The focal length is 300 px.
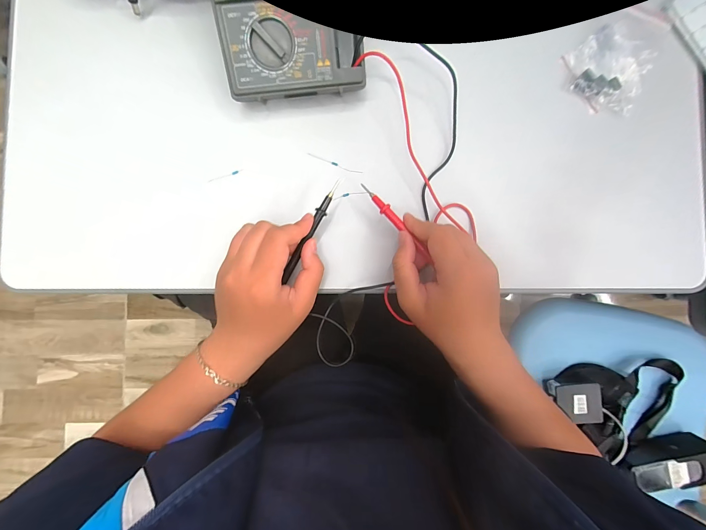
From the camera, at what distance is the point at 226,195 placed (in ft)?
0.961

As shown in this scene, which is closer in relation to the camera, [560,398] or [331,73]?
[331,73]

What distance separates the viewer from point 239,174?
29.4 cm

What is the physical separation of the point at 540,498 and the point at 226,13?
393mm

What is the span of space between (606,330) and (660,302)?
0.479 meters

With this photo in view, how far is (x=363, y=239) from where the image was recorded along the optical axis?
0.968ft

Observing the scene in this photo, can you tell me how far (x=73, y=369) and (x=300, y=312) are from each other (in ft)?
3.379

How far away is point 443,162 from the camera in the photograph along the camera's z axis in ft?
0.964

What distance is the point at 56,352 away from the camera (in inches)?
35.06

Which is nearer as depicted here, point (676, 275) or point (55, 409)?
point (676, 275)

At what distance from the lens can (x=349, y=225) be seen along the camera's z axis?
29.6 centimetres

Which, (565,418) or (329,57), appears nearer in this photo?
(329,57)

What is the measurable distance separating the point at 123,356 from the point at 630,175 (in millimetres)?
1209

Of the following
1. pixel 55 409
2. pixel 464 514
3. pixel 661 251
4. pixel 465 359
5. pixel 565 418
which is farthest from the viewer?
pixel 55 409

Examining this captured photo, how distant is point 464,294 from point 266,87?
245mm

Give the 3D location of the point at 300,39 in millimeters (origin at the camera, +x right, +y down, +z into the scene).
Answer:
(-44, -191, 252)

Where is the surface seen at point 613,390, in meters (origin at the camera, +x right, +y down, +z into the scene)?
(0.466, 0.224, 0.534)

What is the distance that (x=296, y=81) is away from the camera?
26.5 cm

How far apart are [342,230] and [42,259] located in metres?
0.298

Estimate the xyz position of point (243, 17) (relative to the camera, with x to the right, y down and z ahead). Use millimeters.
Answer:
(-90, -203, 244)

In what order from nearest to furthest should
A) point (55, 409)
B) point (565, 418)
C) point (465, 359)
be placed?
point (465, 359) → point (565, 418) → point (55, 409)

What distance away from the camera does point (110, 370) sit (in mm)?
887

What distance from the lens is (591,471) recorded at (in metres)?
0.214
